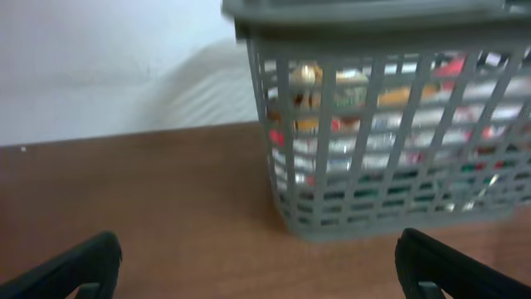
* **gripper tip distance to the basket at [382, 124] (cm):** 17
